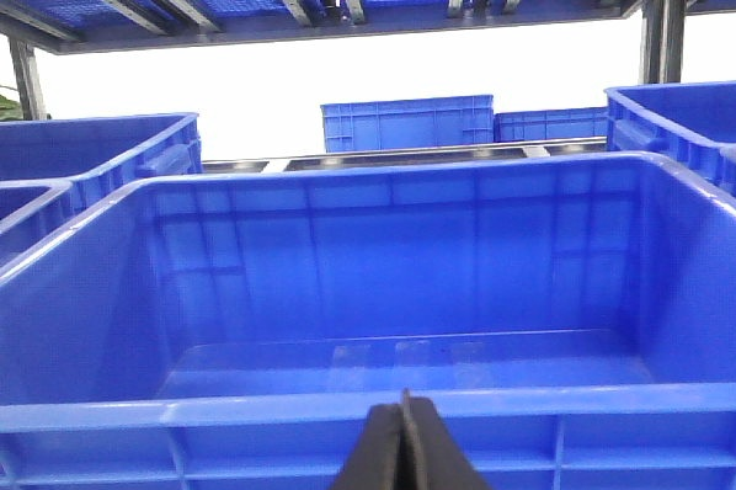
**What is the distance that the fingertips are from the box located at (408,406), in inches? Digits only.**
0.5

